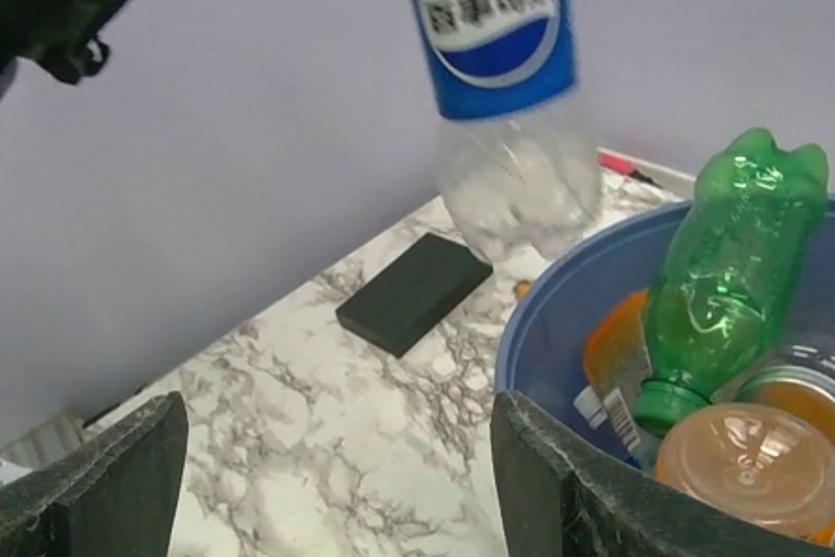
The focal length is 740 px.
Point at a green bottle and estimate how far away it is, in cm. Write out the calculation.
Position in the image: (721, 292)
Endpoints: (664, 263), (786, 309)
Span in the image = √((786 - 664)² + (309 - 263)²) = 130 px
True span ≈ 5.7 cm
Distance = focal length · true span / span in the image = 740 · 5.7 / 130 = 32.4 cm
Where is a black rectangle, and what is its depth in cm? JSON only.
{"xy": [393, 311], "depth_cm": 80.7}
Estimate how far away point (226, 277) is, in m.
0.92
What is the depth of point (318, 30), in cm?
84.4
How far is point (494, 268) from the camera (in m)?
0.85
